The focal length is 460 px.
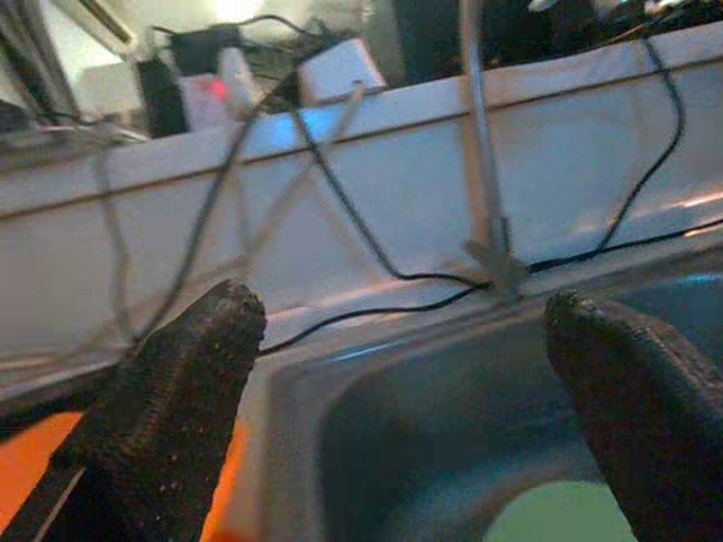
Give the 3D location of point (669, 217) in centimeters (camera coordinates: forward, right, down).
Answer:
(55.6, 37.8, -7.1)

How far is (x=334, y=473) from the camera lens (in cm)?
32.9

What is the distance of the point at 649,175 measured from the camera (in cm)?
50.1

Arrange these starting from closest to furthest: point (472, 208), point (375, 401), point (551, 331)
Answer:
point (551, 331) < point (375, 401) < point (472, 208)

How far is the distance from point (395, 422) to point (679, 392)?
383mm

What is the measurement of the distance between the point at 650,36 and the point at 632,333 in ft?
1.85

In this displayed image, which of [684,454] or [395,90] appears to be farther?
[395,90]

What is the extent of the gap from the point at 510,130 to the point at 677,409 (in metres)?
0.47

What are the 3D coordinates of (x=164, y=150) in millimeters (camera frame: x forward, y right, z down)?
(426, -188, -117)

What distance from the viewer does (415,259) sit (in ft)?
1.66

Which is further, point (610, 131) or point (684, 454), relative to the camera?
point (610, 131)

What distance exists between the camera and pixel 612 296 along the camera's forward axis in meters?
0.46

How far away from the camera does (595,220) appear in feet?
1.79

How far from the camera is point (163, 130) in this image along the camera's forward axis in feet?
1.57

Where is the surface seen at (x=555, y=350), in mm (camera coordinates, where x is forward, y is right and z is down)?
(98, 41, 17)

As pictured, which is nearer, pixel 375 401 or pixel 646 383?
pixel 646 383

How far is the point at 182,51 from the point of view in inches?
18.45

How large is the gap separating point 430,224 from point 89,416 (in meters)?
0.46

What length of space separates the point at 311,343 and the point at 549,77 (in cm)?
37.8

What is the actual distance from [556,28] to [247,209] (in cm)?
41.2

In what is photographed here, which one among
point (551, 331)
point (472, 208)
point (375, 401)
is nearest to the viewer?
point (551, 331)

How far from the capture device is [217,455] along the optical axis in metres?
0.08

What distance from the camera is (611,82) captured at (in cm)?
49.8
